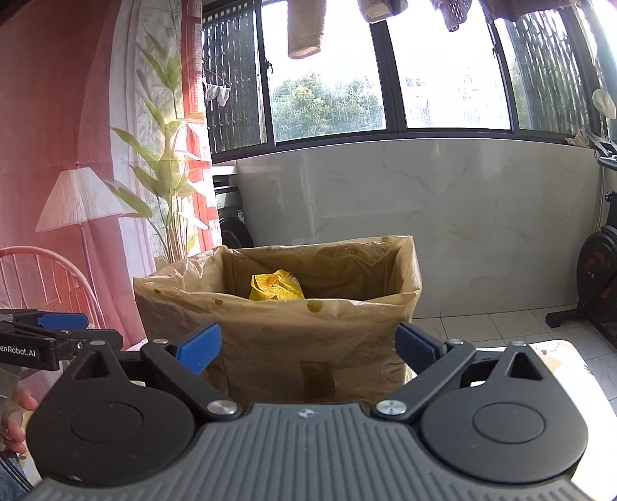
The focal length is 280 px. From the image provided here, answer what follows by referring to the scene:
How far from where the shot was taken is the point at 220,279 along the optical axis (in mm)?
444

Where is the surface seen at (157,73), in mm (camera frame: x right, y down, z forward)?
(-430, -526, 632)

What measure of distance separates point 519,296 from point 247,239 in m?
1.610

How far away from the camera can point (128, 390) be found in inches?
2.17

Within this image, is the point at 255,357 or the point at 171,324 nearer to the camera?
the point at 255,357

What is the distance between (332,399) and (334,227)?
1.332 m

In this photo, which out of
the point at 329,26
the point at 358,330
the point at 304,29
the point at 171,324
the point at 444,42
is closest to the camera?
the point at 358,330

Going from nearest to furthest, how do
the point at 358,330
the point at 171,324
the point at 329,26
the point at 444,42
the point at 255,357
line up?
1. the point at 358,330
2. the point at 255,357
3. the point at 171,324
4. the point at 444,42
5. the point at 329,26

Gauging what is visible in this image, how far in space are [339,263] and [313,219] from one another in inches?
45.58

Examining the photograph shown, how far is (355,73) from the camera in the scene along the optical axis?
1.404 m

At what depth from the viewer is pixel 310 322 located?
20.3cm

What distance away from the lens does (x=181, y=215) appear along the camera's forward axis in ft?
2.567

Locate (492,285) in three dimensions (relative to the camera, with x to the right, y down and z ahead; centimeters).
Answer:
(105.9, 17.7, 137.9)

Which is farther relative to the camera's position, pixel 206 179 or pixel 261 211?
pixel 261 211

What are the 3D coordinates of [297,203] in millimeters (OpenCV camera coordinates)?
(-44, -277, 1541)

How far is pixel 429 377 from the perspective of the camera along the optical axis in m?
0.068

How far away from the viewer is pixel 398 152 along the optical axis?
1341 millimetres

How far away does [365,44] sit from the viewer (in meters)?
1.332

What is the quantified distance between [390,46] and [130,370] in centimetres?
182.7

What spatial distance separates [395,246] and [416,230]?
115.5cm

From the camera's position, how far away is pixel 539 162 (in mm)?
1123

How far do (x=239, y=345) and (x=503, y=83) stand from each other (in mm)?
1888

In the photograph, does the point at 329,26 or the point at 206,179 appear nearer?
the point at 206,179
